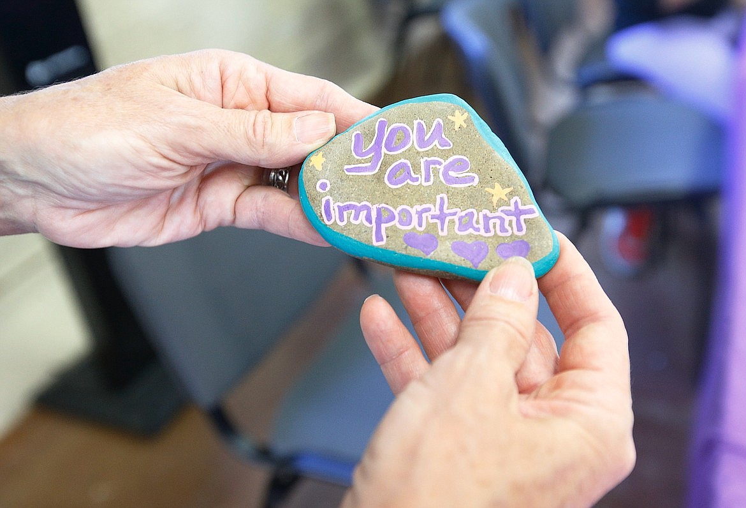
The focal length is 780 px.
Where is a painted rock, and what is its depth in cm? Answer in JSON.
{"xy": [426, 193], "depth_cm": 33.1}
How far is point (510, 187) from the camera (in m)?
0.327
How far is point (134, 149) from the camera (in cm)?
33.4
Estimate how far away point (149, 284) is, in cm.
38.6
